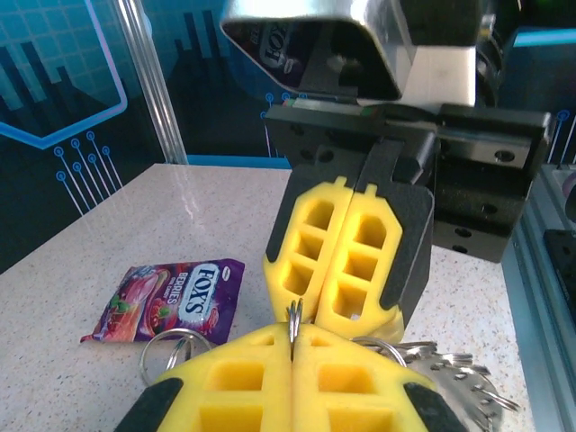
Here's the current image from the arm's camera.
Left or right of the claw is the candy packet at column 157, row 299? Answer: Left.
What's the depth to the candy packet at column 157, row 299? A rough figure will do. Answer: 41 cm.
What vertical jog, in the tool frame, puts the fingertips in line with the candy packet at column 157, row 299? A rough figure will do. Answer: 20 cm down.
